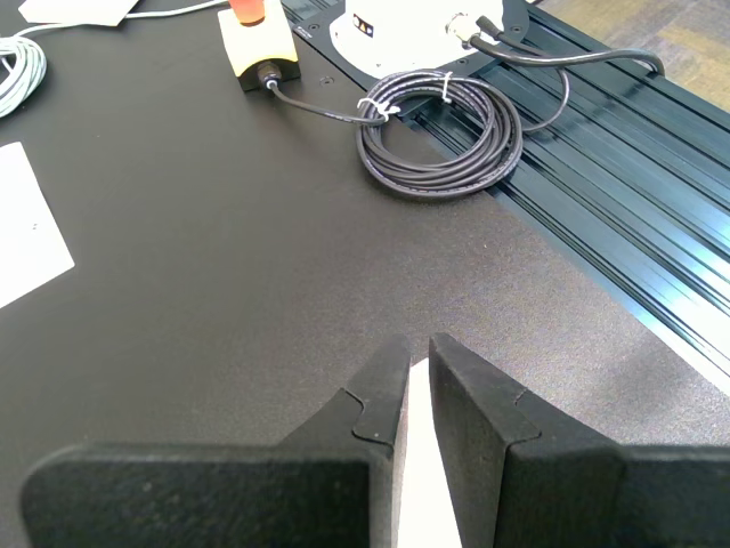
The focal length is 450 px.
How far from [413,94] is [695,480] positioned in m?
0.502

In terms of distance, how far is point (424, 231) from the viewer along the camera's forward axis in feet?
1.369

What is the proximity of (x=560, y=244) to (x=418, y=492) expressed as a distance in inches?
9.75

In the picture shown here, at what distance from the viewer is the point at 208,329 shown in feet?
1.259

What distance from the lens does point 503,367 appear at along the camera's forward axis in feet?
1.140

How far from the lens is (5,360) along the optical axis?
0.384 meters

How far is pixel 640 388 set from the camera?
0.330m

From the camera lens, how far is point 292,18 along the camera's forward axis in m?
0.613

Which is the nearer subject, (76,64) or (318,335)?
(318,335)

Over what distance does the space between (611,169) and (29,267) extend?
1.922 ft

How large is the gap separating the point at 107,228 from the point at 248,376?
23.0 centimetres

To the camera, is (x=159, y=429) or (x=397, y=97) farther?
(x=397, y=97)

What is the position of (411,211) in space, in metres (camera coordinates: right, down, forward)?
(0.034, -0.061, 0.429)

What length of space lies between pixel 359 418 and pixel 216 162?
475 mm

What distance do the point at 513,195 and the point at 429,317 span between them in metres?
0.161

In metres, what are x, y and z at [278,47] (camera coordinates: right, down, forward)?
(-0.110, -0.257, 0.499)

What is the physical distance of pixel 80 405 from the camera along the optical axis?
0.358 metres

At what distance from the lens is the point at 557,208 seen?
1.400 ft

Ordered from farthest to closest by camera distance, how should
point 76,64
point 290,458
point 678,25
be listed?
point 678,25
point 76,64
point 290,458

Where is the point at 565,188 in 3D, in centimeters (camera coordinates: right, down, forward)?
(18.7, -8.5, 43.9)

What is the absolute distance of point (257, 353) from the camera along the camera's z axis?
370 millimetres

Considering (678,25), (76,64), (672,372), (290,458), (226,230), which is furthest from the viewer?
(678,25)

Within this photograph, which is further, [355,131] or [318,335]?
[355,131]
